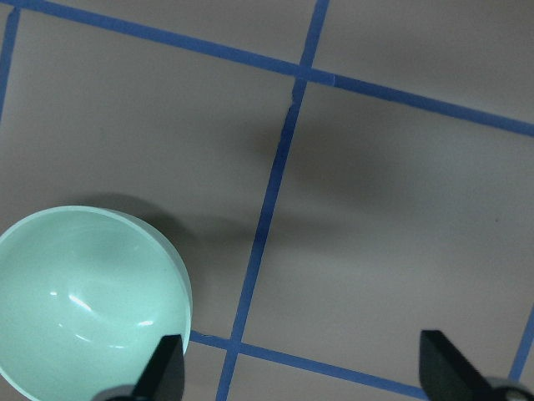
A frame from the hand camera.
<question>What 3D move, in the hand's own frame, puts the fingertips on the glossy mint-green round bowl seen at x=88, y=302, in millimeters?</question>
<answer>left by 163, then down by 43, then forward by 154</answer>
